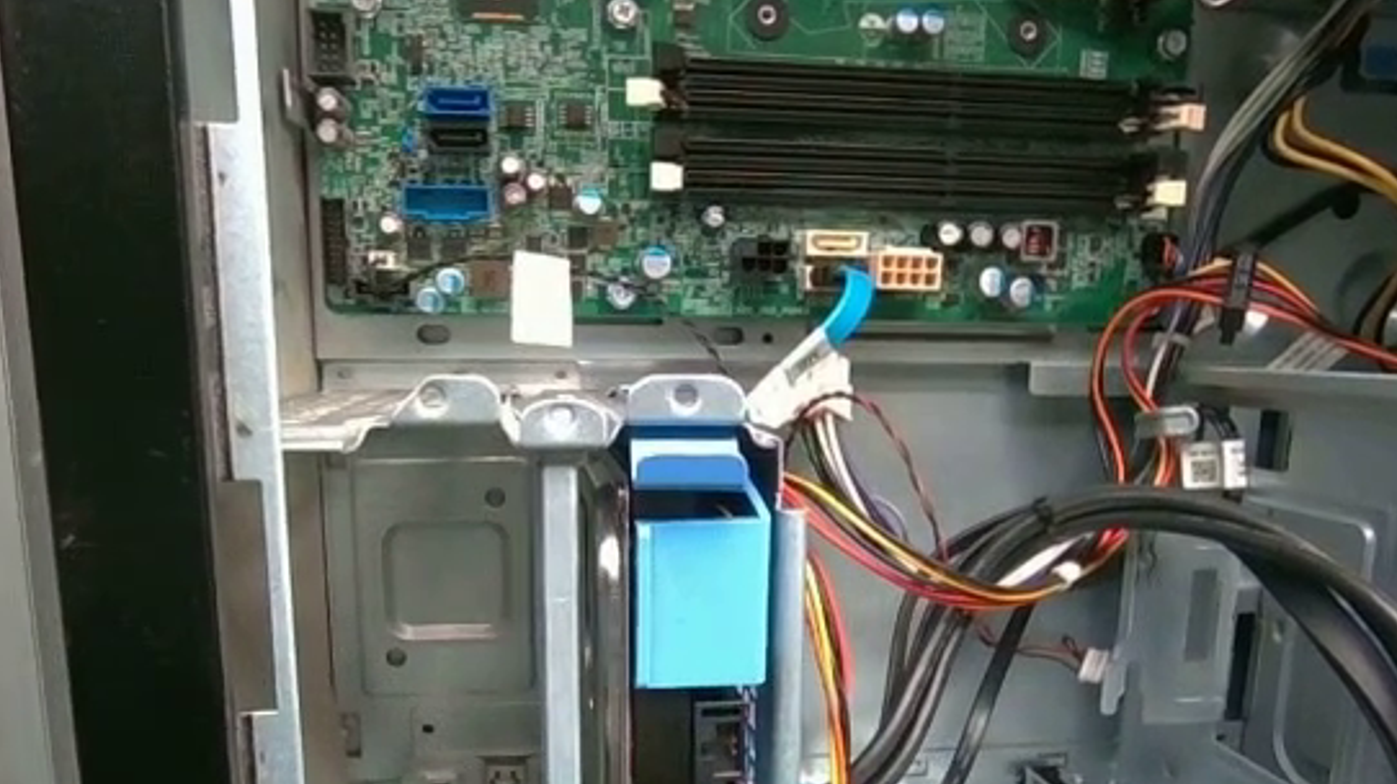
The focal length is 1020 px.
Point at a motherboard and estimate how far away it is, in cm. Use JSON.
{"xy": [712, 104], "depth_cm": 27.3}
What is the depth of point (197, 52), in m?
0.123
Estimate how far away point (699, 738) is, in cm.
16.6
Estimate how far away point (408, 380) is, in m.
0.289
